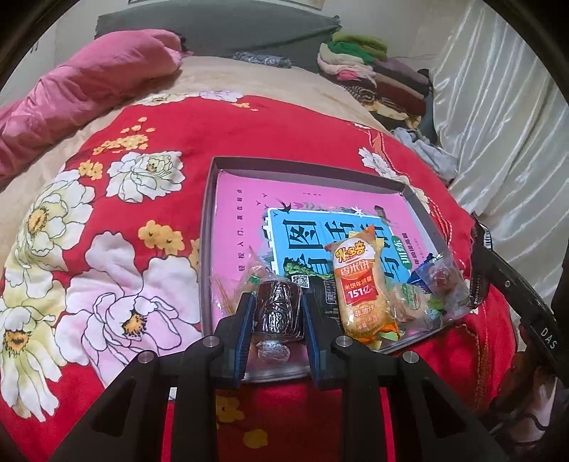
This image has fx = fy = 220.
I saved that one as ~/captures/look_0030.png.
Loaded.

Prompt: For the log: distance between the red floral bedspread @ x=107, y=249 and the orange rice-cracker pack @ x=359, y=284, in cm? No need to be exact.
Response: 21

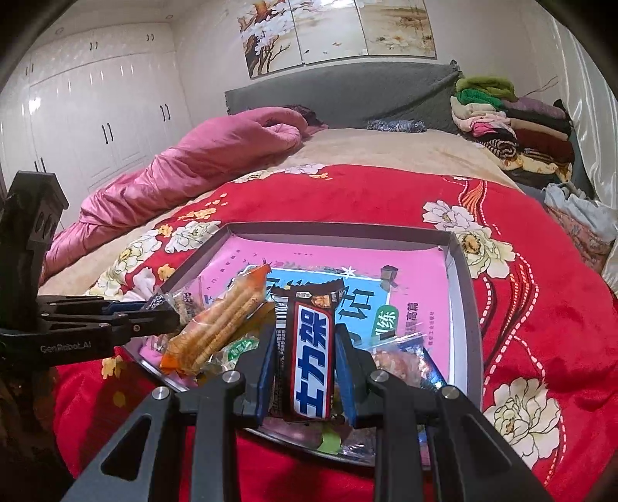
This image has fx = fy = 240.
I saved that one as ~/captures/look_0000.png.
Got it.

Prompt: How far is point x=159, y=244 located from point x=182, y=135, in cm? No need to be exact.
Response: 267

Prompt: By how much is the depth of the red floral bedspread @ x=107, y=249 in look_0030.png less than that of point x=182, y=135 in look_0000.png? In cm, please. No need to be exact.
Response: 204

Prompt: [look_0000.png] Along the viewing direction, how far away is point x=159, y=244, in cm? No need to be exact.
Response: 37

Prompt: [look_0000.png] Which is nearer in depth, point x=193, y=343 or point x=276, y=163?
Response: point x=193, y=343

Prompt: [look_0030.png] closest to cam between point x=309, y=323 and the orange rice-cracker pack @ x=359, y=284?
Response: point x=309, y=323

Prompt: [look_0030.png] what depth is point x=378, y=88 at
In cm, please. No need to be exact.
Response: 123

